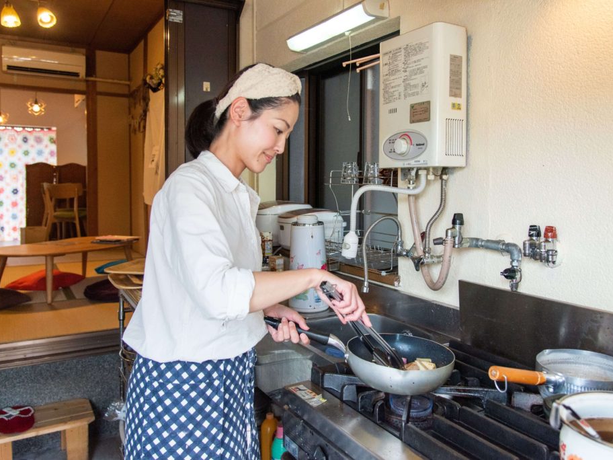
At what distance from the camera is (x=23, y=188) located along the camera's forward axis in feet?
27.5

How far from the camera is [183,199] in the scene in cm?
101

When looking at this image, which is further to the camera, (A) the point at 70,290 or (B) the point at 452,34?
(A) the point at 70,290

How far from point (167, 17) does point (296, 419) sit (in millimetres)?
2631

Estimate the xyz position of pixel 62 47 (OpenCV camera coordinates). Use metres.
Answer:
(-3.17, -2.37, 6.95)

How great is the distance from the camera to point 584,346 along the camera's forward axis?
1.25 m

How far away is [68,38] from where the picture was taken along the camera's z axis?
6699mm

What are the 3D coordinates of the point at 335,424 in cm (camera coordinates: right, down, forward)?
(6, 43, 116)

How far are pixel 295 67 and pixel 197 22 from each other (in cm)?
88

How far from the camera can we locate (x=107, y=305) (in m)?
4.00

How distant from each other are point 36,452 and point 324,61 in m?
2.44

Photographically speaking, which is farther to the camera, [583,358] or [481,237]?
[481,237]

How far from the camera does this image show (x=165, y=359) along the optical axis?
3.71 feet

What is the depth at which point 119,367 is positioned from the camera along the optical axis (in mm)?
2879

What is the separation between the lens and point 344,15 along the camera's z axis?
6.08 feet

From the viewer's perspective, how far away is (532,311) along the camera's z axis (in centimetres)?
137

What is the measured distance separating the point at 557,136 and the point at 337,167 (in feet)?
4.82

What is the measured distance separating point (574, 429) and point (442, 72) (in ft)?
3.50

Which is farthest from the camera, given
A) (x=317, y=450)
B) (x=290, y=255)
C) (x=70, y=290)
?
(x=70, y=290)

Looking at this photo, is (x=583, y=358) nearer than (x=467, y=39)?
Yes

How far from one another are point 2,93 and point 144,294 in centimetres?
806

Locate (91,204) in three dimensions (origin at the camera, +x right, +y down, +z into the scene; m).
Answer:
(-2.91, -0.34, 7.24)

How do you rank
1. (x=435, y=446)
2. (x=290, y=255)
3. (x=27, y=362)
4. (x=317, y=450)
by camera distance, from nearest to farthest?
(x=435, y=446)
(x=317, y=450)
(x=290, y=255)
(x=27, y=362)
